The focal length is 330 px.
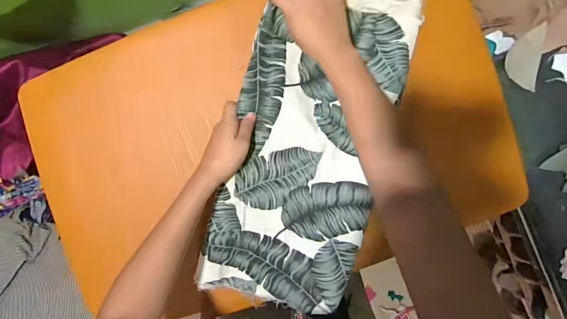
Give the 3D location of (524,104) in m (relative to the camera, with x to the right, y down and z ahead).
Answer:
(0.444, -0.104, 0.640)

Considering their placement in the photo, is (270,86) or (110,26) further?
(110,26)

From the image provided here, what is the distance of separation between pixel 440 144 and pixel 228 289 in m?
0.46

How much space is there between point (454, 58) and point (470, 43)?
3.4 cm

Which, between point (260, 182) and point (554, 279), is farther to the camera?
point (554, 279)

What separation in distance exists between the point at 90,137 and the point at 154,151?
0.12m

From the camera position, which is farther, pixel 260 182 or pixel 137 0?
pixel 137 0

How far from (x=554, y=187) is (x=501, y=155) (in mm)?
177

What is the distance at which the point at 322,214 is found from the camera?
20.29 inches

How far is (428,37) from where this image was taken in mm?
596

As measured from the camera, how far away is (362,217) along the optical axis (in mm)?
505

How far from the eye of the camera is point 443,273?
0.30 m

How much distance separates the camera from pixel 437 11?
0.57 meters

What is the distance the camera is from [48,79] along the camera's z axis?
1.622ft

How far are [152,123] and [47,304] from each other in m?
0.46

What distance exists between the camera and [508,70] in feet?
2.06

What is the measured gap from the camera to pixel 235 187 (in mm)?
478

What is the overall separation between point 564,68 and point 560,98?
0.06 metres

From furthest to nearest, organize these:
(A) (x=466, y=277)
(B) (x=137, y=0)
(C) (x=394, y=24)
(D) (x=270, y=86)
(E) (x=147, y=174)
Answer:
(B) (x=137, y=0), (E) (x=147, y=174), (C) (x=394, y=24), (D) (x=270, y=86), (A) (x=466, y=277)

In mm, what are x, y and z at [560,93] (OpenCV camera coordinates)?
(499, -121, 628)

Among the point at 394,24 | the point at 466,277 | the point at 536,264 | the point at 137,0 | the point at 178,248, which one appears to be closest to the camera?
the point at 466,277

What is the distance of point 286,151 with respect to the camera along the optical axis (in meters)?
0.49

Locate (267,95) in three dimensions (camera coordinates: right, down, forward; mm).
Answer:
(-24, -90, 450)
